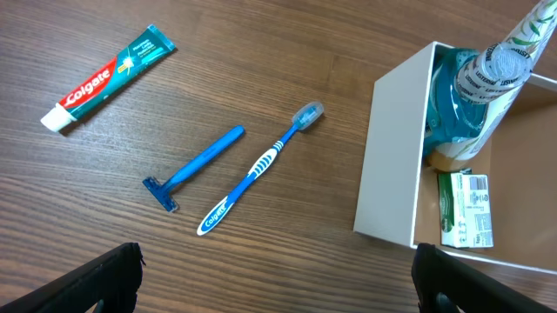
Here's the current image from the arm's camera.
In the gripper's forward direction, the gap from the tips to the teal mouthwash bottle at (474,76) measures 14 centimetres.
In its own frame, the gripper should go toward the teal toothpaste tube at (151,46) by 13 centimetres to the left and 5 centimetres up.
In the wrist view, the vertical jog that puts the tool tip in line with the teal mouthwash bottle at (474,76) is 4 centimetres up.
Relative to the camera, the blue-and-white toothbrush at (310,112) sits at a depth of 31 centimetres.
